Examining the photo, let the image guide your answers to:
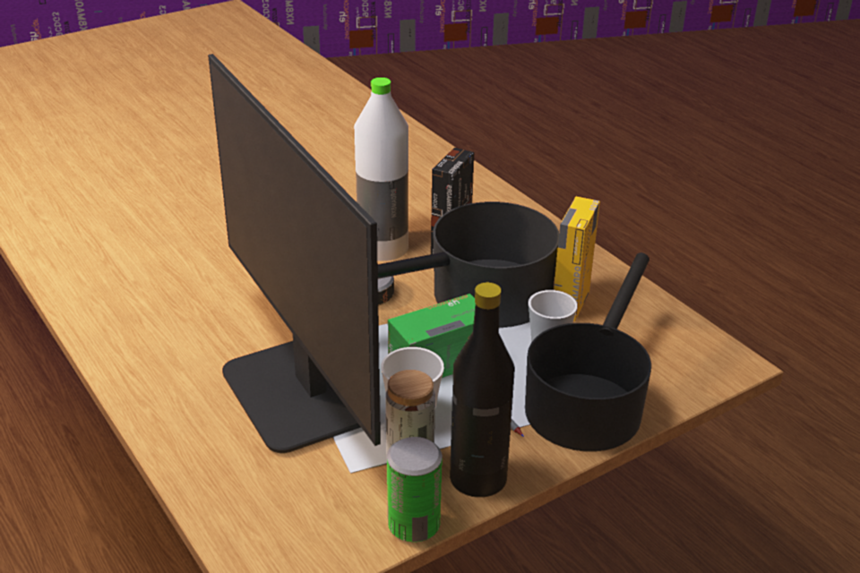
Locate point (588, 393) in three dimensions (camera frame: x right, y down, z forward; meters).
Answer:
(0.228, 0.155, 1.592)

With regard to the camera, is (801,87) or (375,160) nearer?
(375,160)

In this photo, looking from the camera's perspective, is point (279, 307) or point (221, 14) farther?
point (221, 14)

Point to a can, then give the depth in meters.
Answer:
(414, 489), 1.305 meters

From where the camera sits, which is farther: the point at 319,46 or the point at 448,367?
the point at 319,46

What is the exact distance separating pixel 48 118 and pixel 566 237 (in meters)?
1.233

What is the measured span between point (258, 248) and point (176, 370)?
232mm

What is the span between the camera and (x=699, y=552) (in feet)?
7.150

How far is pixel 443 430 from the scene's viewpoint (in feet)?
5.017

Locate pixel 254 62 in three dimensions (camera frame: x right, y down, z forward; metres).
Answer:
(-0.410, -0.525, 2.577)

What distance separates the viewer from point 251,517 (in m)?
1.392

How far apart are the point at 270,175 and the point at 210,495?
422 mm

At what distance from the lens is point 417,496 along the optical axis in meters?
1.312

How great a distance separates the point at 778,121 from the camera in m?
3.788

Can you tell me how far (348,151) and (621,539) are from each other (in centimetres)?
95.1

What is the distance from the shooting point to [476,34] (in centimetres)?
427.2

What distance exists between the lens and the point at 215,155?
219.3 cm

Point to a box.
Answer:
(577, 250)

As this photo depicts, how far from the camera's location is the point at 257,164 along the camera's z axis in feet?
4.796
